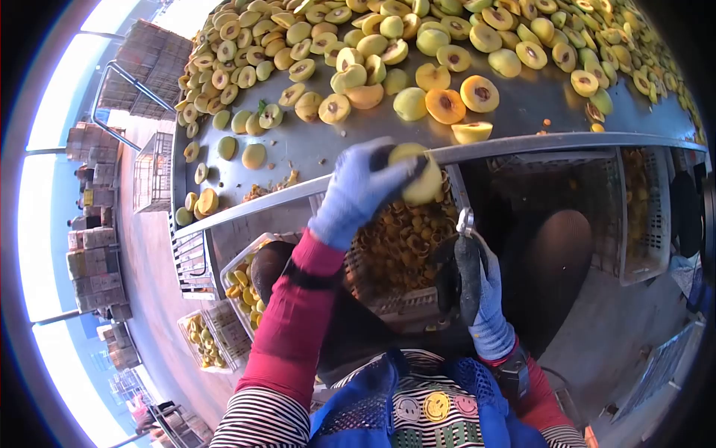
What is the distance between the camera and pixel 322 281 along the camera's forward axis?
268 mm

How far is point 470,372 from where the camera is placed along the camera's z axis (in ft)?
0.77

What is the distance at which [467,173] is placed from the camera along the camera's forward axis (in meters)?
0.60

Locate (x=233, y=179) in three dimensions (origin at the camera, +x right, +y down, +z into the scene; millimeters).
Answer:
(-327, -122, 475)

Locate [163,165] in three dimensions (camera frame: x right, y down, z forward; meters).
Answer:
(-0.956, -0.302, 0.713)

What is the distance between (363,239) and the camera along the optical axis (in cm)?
70.4

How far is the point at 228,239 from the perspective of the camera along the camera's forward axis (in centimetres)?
105.2

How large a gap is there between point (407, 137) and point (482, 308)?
0.904 feet

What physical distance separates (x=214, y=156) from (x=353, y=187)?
0.54m

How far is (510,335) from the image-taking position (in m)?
0.22

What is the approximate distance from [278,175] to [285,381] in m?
0.37

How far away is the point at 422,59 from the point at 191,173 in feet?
2.37

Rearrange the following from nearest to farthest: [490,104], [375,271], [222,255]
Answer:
[490,104] < [375,271] < [222,255]

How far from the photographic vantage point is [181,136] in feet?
1.72

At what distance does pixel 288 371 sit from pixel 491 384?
0.781ft

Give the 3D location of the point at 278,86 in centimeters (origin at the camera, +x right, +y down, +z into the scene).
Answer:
(-21.7, -34.4, 43.9)

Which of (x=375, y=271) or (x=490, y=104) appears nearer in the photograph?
(x=490, y=104)

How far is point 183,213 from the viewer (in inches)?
19.94

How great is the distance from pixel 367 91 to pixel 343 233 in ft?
0.83

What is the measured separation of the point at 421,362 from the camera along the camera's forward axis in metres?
0.30

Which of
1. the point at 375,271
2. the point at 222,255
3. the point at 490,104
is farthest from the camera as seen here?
the point at 222,255
